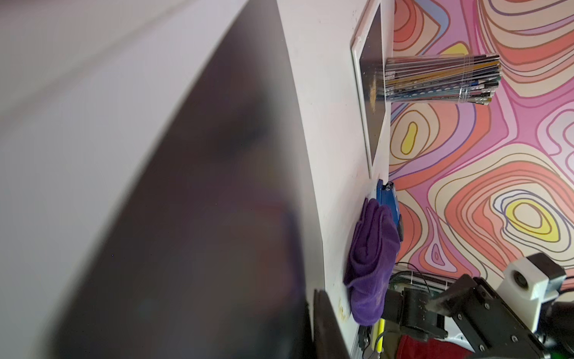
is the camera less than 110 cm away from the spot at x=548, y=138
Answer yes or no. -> Yes
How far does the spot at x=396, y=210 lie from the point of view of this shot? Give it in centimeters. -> Approx. 56 cm
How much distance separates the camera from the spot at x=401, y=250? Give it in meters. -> Approx. 0.90 m
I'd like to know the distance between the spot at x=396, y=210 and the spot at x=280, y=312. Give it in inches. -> Approx. 17 in
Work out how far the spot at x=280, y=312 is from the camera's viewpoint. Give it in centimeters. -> Approx. 21 cm
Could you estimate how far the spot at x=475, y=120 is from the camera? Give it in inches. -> Approx. 23 in
